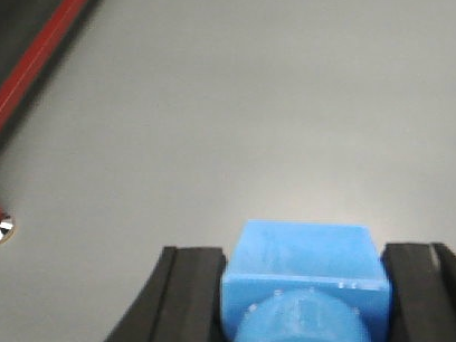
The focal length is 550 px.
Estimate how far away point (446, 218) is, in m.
1.385
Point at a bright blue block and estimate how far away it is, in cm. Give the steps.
Position in the image: (281, 257)
Edge pixels: (223, 274), (390, 294)
Size in the image = √((390 − 223)² + (294 − 274)²) = 168 px
Actual size ≈ 3.5 cm
Depth = focal length × actual size / size in the image = 550 × 3.5 / 168 = 11.5 cm
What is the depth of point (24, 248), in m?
1.308
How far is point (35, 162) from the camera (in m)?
1.466
